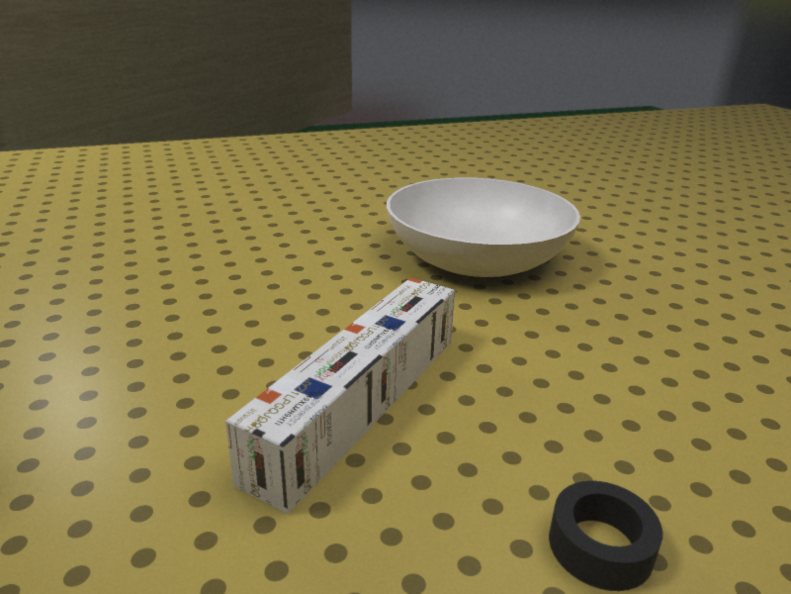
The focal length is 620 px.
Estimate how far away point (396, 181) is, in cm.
81.2
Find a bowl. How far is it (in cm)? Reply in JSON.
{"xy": [482, 222], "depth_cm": 65.2}
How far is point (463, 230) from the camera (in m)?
0.646
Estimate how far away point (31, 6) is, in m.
2.789
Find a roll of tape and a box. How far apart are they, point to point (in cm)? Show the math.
Roll of tape: pixel (595, 555), depth ≈ 27.8 cm
Box: pixel (336, 394), depth ≈ 33.3 cm
Offset across the image ≈ 13.6 cm
Depth offset = 33.3 - 27.8 = 5.5 cm
Total distance = √(offset across the image² + depth offset²) = √(13.6² + 5.5²) = 14.7 cm
